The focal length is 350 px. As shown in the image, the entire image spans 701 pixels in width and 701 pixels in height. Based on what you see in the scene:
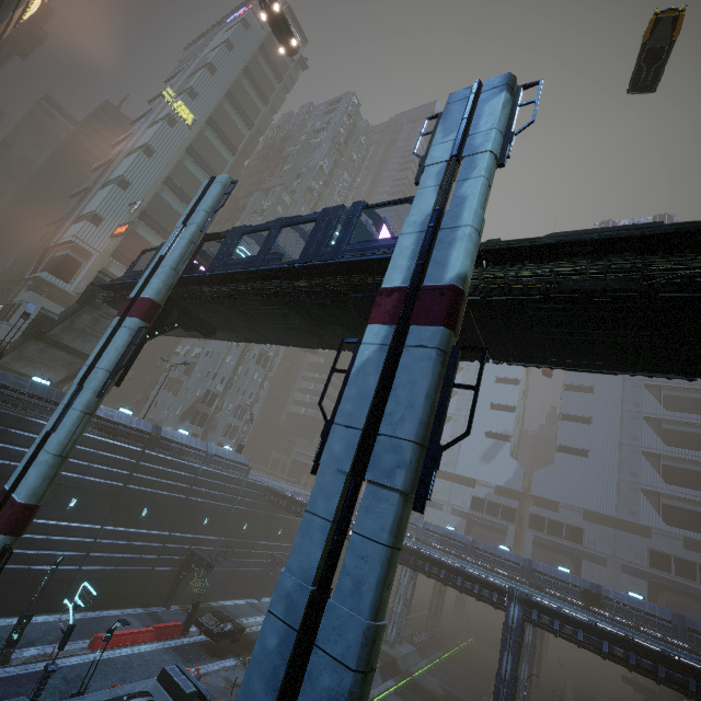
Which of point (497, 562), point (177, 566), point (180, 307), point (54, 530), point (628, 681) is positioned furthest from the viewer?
point (628, 681)

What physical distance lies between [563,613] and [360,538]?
26.6 meters

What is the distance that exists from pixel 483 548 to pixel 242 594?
27.6 metres

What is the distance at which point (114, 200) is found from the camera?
141 ft

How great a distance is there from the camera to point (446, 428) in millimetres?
74875

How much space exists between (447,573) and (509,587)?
461 centimetres

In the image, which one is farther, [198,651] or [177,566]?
[177,566]

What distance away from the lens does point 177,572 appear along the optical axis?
32.1 meters

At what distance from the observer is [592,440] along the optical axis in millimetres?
61312

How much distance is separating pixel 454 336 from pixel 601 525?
229 ft

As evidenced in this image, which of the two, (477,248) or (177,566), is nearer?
(477,248)

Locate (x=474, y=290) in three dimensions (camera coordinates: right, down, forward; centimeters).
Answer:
(339, -163, 955)

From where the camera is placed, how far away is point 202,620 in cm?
2698

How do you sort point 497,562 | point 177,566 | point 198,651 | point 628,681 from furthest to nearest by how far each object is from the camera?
point 628,681, point 497,562, point 177,566, point 198,651

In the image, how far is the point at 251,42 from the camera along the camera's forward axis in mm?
57562

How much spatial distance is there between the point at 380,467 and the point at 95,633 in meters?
31.0

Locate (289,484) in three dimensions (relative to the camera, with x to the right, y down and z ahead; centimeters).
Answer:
(-1013, 2236, 5841)

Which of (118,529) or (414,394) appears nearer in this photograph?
(414,394)

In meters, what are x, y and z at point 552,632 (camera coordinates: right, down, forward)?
(13.84, 19.31, 24.00)

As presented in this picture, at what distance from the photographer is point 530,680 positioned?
35.3 m

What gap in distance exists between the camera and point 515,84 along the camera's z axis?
10.7 meters

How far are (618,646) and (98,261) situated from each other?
191ft

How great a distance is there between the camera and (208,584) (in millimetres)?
35281
